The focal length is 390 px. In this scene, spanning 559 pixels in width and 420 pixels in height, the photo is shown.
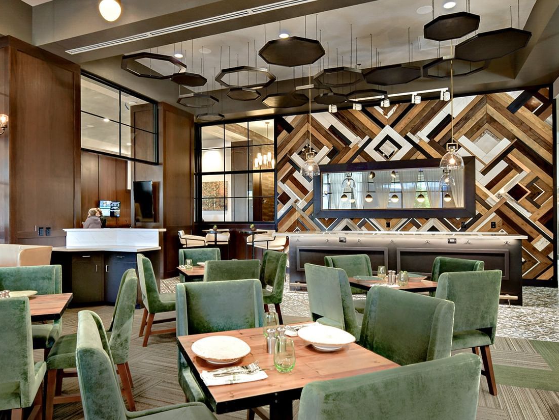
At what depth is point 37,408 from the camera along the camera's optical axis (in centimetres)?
238

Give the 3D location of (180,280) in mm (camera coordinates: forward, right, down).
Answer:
(4986, -1275, 906)

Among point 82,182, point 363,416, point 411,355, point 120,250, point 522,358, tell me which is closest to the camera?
point 363,416

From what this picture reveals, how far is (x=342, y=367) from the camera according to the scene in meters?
1.61

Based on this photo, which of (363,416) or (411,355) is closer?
(363,416)

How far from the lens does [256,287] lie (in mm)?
2523

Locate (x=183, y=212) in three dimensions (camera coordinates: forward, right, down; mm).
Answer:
(9704, -2383, 61)

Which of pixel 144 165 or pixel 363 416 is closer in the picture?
pixel 363 416

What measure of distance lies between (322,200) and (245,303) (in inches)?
275

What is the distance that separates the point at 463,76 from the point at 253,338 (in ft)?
24.4

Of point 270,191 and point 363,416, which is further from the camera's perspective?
point 270,191

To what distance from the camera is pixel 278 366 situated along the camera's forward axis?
155 cm

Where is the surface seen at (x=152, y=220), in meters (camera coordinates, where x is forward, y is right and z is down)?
(8.87, -2.91, 0.25)

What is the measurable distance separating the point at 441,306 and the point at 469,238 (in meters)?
4.96

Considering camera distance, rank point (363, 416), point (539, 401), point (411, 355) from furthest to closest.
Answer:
point (539, 401), point (411, 355), point (363, 416)

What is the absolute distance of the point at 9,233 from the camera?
5.52 metres

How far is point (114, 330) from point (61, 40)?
502cm

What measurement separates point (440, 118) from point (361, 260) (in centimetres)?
522

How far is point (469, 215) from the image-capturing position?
8.19 metres

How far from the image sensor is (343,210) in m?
9.11

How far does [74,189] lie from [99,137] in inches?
203

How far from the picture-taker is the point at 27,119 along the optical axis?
585 cm

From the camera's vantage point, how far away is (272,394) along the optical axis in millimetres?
1343
